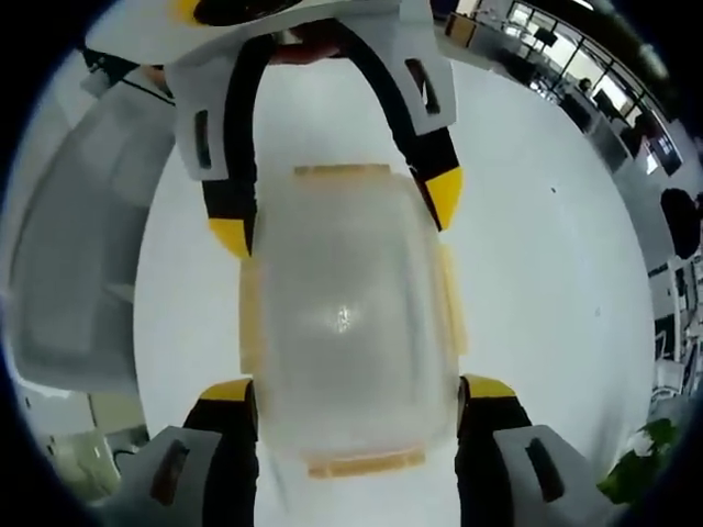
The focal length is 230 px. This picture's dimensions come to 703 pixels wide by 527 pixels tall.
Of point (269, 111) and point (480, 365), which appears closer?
point (480, 365)

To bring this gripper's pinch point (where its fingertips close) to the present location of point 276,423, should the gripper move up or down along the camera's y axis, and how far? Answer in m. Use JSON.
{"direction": "down", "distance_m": 0.040}

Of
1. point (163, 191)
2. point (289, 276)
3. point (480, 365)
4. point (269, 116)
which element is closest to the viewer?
point (289, 276)

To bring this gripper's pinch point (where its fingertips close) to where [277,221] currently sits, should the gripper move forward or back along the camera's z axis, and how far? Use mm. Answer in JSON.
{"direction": "forward", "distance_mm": 23}

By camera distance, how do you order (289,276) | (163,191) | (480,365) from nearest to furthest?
(289,276) < (480,365) < (163,191)

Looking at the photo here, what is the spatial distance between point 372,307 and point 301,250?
57 mm

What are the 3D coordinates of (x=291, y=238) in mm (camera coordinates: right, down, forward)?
(-41, -20, 146)

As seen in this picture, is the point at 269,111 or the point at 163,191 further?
the point at 269,111

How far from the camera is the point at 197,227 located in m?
0.192

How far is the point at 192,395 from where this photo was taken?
0.471ft

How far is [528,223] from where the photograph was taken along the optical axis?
0.748 feet

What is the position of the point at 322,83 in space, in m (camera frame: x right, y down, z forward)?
(-0.053, -0.302, 0.284)

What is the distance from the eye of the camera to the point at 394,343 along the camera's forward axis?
5.19 inches

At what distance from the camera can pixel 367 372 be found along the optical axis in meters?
0.126

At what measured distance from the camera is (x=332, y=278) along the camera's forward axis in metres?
0.140

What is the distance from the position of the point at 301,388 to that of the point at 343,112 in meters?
0.310

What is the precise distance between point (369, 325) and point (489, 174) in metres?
0.252

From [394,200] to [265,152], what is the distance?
170 millimetres

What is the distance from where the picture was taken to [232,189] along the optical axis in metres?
0.095

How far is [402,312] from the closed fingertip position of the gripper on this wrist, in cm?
3.6

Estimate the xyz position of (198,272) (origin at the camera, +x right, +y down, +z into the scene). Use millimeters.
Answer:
(-144, 2, 179)

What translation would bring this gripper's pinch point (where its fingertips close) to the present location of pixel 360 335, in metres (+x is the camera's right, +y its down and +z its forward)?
(-0.008, -0.017, 0.004)

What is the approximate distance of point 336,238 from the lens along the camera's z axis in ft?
0.480

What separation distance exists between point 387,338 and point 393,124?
0.114 meters

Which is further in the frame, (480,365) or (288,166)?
(288,166)

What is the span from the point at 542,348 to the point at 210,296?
333 millimetres

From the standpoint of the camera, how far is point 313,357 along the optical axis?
12.7cm
